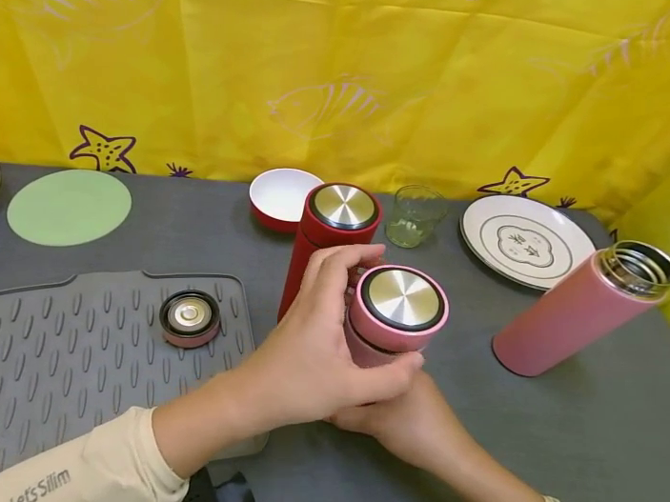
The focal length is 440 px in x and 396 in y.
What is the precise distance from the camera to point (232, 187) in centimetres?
66.8

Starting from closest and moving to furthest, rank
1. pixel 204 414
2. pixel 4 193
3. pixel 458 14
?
pixel 204 414 → pixel 458 14 → pixel 4 193

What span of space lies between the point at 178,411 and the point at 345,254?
158 mm

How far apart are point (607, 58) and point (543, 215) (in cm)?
23.9

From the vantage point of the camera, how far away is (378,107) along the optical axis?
60.1 centimetres

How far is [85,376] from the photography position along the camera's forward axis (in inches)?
17.16

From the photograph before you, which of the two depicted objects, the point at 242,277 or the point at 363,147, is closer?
the point at 242,277

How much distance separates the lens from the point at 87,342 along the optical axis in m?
0.46

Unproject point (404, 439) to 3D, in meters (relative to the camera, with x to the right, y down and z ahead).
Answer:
(0.055, 0.169, 0.379)

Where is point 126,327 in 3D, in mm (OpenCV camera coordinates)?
(-233, 95, 480)

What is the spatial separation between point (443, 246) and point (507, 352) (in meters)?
0.18

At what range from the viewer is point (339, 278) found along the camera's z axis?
12.00 inches

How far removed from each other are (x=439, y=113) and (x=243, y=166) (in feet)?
0.95

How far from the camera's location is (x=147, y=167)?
2.100ft

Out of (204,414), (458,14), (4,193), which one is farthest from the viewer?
(4,193)

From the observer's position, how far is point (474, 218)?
0.70 m

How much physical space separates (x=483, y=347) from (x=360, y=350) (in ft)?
0.96

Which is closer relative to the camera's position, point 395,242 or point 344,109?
point 344,109

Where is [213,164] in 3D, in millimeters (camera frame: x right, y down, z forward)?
(-183, -144, 644)

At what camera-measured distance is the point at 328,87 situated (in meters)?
0.54

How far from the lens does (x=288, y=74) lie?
51.4 centimetres

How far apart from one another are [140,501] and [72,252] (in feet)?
1.25
